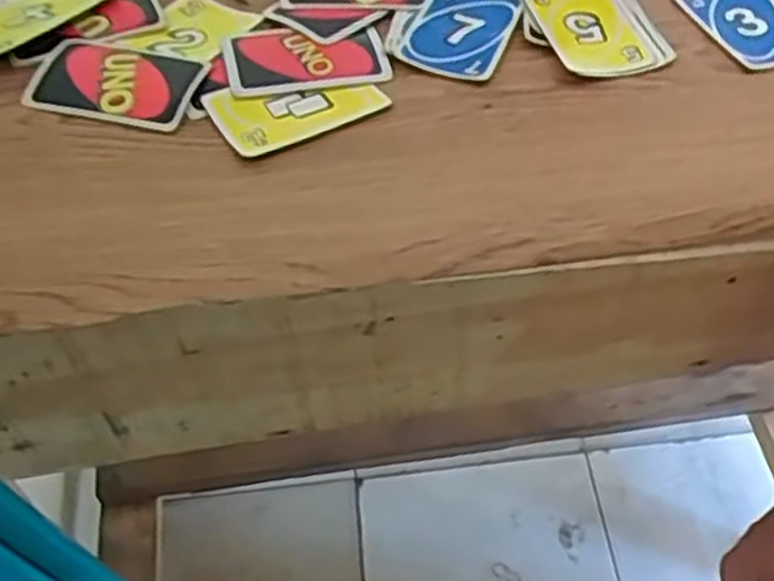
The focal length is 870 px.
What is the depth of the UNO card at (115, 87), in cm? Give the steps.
Edge pixels: (36, 70), (192, 98)
Actual size ≈ 8.3 cm
Apparent size = sqrt((192 - 36)^2 + (98 - 70)^2) = 158 px
Distance = focal length * actual size / apparent size = 870 * 8.3 / 158 = 45.7 cm
